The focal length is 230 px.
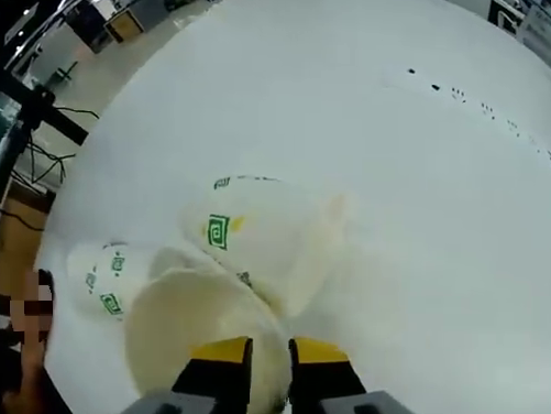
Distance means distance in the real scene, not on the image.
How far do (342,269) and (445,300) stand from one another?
0.084 m

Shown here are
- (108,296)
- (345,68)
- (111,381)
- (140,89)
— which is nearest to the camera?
(108,296)

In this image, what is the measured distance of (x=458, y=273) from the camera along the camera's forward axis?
12.6cm

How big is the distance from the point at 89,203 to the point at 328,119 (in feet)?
1.015

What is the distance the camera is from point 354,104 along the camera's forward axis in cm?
20.1

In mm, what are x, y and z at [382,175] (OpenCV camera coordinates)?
(84, -26, 168)

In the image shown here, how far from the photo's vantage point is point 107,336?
6.41 inches

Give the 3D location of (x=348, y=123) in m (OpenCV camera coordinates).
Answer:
(0.065, -0.076, 0.193)

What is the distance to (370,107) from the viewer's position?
0.195 m

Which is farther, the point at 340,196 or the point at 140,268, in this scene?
the point at 340,196

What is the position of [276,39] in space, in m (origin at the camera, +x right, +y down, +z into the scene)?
(0.004, -0.252, 0.279)

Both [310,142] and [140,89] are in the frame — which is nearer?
[310,142]

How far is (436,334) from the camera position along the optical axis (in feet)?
0.376

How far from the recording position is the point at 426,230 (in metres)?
0.144

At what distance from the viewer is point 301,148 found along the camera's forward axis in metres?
0.192

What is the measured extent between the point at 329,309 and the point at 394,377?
2.82 inches

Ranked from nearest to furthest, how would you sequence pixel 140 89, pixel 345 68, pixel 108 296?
1. pixel 108 296
2. pixel 345 68
3. pixel 140 89

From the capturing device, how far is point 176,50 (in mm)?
350

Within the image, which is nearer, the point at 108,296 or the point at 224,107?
the point at 108,296

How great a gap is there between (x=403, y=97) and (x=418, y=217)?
0.132 meters

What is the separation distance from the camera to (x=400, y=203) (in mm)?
156

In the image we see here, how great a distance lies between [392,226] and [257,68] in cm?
23.7

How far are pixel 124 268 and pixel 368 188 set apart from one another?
18.1 cm
